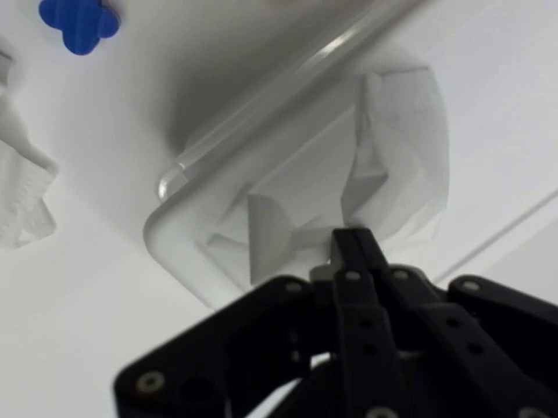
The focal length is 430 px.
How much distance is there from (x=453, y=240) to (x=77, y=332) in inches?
13.29

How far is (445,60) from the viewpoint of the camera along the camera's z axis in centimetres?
25.0

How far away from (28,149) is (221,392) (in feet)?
0.97

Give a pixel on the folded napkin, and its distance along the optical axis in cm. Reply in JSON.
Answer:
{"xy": [409, 157], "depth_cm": 18.0}

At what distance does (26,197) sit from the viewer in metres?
0.30

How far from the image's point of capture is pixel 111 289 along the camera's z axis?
383 millimetres

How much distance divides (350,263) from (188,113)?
237 mm

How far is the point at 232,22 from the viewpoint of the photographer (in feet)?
1.03

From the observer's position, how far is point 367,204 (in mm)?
171

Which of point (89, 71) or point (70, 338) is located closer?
point (89, 71)

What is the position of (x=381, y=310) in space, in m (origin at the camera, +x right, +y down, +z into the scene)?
(0.025, 0.025, 0.103)

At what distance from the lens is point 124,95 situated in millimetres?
316

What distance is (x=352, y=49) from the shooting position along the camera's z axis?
0.24 m

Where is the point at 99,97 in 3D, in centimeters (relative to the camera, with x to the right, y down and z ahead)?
(-13.2, -8.2, 31.2)

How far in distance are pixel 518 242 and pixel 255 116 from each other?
0.787 feet

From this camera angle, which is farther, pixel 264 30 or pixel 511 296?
pixel 264 30

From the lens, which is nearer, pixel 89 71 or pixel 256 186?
pixel 256 186

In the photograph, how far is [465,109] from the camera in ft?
0.89
